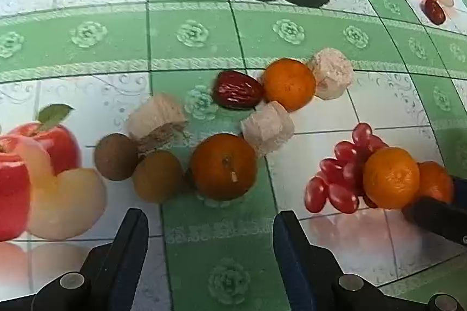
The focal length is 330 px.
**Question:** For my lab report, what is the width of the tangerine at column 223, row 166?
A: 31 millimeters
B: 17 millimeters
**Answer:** A: 31 millimeters

